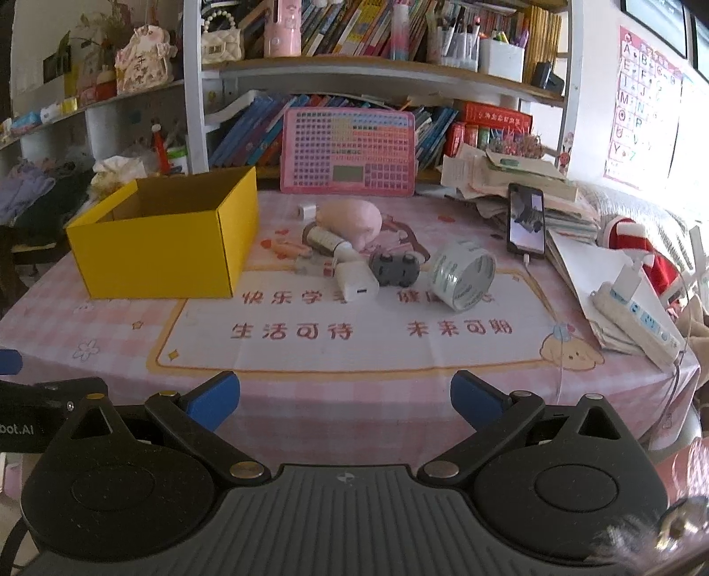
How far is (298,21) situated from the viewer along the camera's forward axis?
54.6cm

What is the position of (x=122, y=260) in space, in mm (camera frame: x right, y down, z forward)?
(-289, -46, 362)

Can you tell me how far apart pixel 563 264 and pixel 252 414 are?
52.7 centimetres

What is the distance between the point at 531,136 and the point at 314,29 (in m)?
0.630

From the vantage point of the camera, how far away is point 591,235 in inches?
23.38

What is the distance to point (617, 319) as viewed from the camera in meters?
0.355

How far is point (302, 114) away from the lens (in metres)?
0.706

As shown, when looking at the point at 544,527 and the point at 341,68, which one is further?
the point at 341,68

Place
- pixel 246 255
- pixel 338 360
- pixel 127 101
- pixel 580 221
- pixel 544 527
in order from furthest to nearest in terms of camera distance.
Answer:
pixel 127 101 → pixel 580 221 → pixel 246 255 → pixel 338 360 → pixel 544 527

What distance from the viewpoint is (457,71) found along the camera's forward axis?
1.957 ft

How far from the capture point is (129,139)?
2.952 ft

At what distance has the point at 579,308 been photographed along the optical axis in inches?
16.08

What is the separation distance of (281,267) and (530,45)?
82.9 cm

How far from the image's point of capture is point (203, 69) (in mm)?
603

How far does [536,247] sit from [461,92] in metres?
0.623

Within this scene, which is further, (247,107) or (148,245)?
(247,107)

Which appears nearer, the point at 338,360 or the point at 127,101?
the point at 338,360

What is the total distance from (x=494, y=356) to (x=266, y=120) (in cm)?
75.6

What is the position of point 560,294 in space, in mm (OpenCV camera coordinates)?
(337, -1, 437)

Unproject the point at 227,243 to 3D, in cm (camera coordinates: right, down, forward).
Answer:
(-14.0, -6.3, 38.1)

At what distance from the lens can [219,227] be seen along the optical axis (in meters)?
0.350

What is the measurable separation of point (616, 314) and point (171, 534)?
0.528 m

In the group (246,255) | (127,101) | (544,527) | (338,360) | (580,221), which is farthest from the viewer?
(127,101)
